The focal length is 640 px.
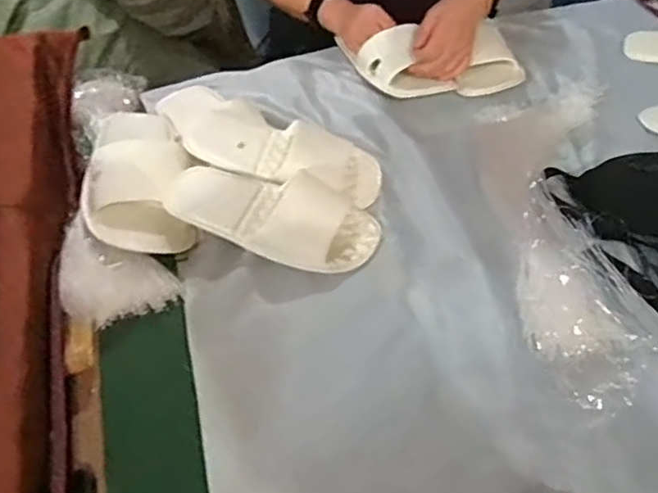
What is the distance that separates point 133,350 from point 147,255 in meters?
0.107

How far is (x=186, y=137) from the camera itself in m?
0.795

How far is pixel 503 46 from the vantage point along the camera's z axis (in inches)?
36.58

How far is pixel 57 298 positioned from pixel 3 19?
151.7 cm

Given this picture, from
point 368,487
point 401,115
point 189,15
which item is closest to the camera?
point 368,487

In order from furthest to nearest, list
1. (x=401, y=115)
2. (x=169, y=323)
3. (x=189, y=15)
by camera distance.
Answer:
(x=189, y=15) > (x=401, y=115) > (x=169, y=323)

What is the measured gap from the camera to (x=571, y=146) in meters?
0.800

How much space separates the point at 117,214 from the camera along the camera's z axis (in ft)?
2.424

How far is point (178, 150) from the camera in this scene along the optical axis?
797 mm

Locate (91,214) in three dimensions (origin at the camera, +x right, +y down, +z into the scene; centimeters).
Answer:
(-24.6, -3.6, 73.4)

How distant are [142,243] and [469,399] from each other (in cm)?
38.6

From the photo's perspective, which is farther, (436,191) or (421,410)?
(436,191)

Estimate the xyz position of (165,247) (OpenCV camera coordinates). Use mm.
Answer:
(-173, 0, 743)

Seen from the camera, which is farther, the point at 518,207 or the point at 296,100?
the point at 296,100

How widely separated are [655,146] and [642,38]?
0.292 m

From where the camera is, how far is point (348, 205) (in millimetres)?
740

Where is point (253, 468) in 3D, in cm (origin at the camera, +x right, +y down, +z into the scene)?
(-5.8, 18.0, 55.1)

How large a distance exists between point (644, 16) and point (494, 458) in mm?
895

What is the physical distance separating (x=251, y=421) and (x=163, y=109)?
531 mm

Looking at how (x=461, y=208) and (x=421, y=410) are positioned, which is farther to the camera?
(x=461, y=208)

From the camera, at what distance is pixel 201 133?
2.627ft

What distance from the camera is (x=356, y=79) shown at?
0.961m

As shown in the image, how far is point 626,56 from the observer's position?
949 mm
